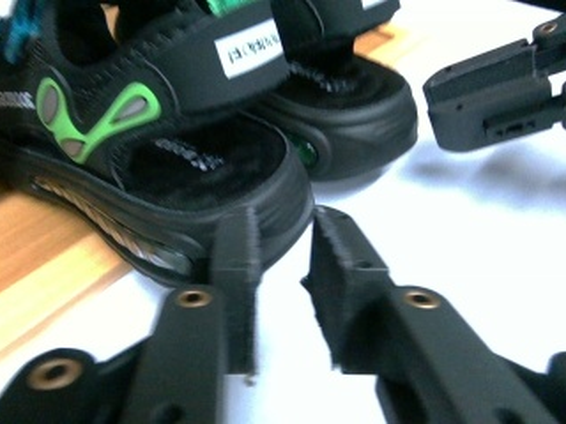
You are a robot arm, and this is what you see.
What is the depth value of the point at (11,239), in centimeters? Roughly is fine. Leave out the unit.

15

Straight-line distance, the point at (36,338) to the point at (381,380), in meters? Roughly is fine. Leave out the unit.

0.12

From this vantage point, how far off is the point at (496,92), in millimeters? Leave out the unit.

155

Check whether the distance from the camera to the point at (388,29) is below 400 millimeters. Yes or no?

yes

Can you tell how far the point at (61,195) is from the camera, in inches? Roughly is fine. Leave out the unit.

6

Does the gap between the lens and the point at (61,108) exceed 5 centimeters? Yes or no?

yes

